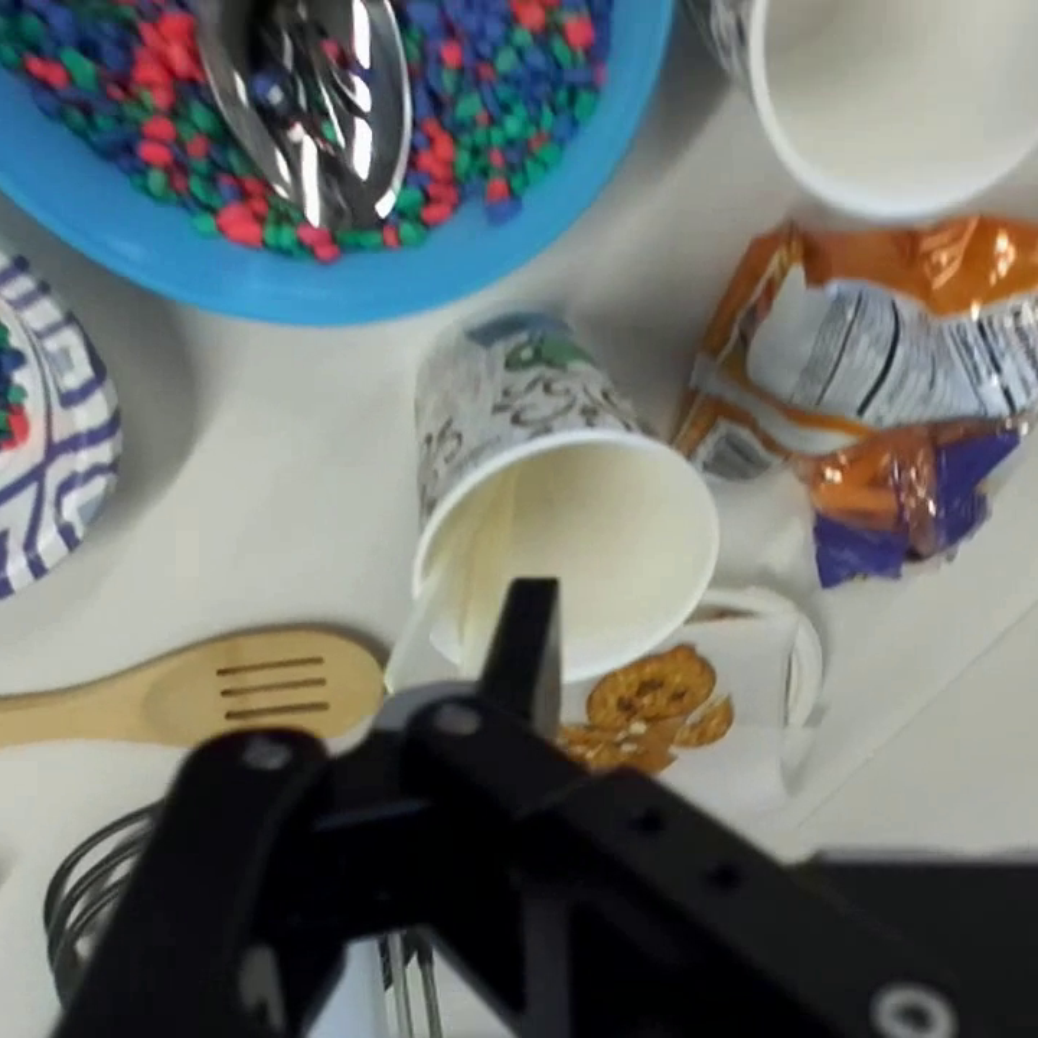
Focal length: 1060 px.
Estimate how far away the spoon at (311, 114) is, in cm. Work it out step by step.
Actual size ≈ 4.6 cm
Edges: (222, 114), (411, 114)
Size in the image = 411 - 222 = 189 px
Distance from the camera = focal length · actual size / size in the image = 1060 · 4.6 / 189 = 25.8 cm
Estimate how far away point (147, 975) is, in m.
0.082
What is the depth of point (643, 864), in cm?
8.7
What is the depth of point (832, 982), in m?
0.072
